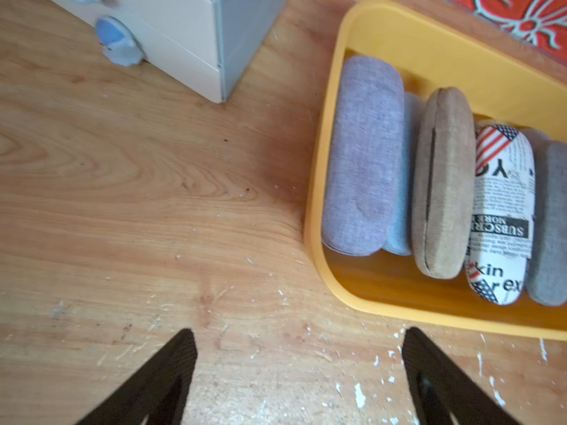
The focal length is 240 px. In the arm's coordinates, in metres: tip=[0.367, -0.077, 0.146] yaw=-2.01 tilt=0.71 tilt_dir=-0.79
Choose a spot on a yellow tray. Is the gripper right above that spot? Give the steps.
Yellow tray: at (486, 71)
Spot straight below the gripper: (256, 293)
Error right in the picture: about 0.226 m
Error up in the picture: about 0.209 m
Picture right, in the arm's axes = (cos(yaw), sin(yaw)) = (cos(-2.01), sin(-2.01)) = (-0.425, -0.905)
Picture up, in the arm's axes = (-sin(yaw), cos(yaw)) = (0.905, -0.425)
Move = error right * picture right + error up * picture up = 0.226 * (-0.425, -0.905) + 0.209 * (0.905, -0.425) = (0.093, -0.293) m
Goal = tip + move = (0.367, -0.077) + (0.093, -0.293) = (0.460, -0.370) m
Length of the move = sqrt(0.093^2 + (-0.293)^2) = 0.307 m
Lined up (within 0.02 m)? 0.307 >= 0.02, so no
